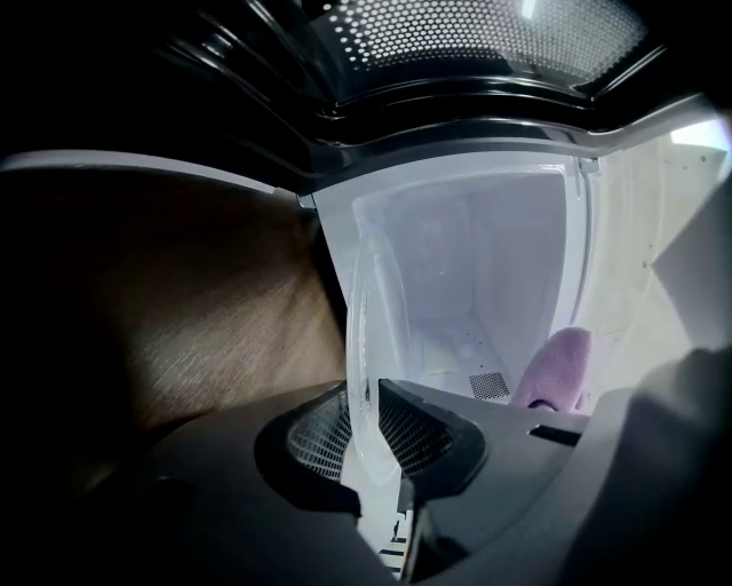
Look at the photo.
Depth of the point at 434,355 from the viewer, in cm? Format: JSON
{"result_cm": 32}
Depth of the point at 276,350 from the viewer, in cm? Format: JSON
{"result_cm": 10}
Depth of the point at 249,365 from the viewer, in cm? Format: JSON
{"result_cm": 8}
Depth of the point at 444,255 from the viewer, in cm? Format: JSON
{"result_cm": 37}
